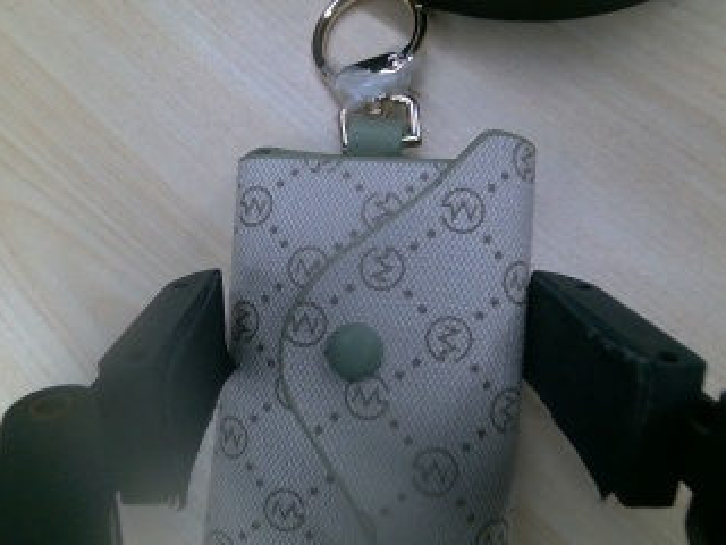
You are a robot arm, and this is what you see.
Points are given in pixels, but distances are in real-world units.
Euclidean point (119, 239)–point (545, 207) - 10.9 centimeters
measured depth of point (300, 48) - 12.6 centimeters
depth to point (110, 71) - 13.0 centimeters
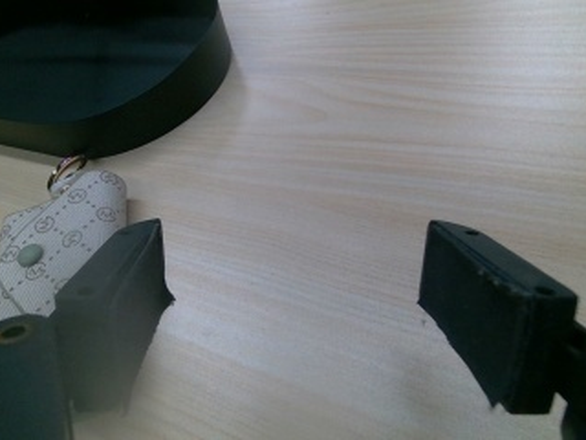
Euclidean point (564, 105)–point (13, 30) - 43.8 centimeters
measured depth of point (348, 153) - 19.6 centimeters
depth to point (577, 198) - 16.2 centimeters
